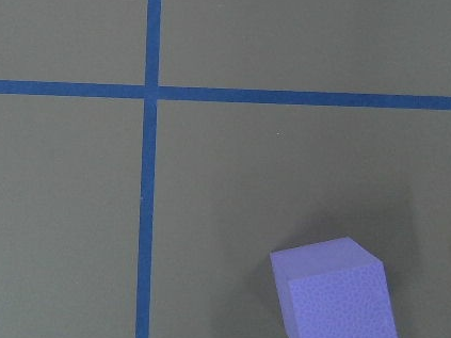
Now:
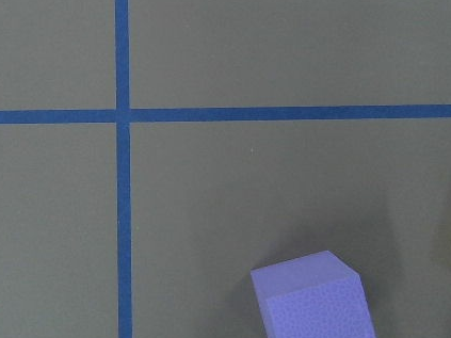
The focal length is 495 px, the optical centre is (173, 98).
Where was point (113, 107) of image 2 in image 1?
[141, 83]
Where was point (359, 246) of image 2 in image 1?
[380, 235]
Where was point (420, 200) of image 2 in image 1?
[444, 193]
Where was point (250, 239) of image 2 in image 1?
[271, 222]
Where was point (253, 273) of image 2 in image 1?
[273, 255]
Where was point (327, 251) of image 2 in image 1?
[349, 237]
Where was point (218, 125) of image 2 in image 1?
[245, 106]
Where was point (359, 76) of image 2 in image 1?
[391, 64]
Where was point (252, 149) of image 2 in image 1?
[278, 133]
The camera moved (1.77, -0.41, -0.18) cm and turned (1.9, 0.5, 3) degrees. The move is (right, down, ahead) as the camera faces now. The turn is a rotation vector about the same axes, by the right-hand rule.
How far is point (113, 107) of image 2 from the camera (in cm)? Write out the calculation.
Match in image 1: (141, 83)
Lens distortion: small
Without the rotation = (141, 83) rotated by (-1.9, -0.5, -3) degrees = (136, 101)
Shift in x = 136 − 113 = 23 px
Pixels from centre = 136 − 173 = -37 px
Depth = (focal length × move right − pixels from centre × move ahead) / shift = (495 × 1.77 − (-37) × (-0.18)) / 23 = (876.15 − 6.66) / 23 = 869.49 / 23 = 37.8 cm
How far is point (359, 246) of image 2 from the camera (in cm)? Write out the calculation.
Match in image 1: (380, 235)
Lens distortion: small
Without the rotation = (380, 235) rotated by (-1.9, -0.5, -3) degrees = (384, 241)
Shift in x = 384 − 359 = 25 px
Pixels from centre = 384 − 173 = 211 px
Depth = (focal length × move right − pixels from centre × move ahead) / shift = (495 × 1.77 − 211 × (-0.18)) / 25 = (876.15 − (-37.98)) / 25 = 914.13 / 25 = 36.6 cm
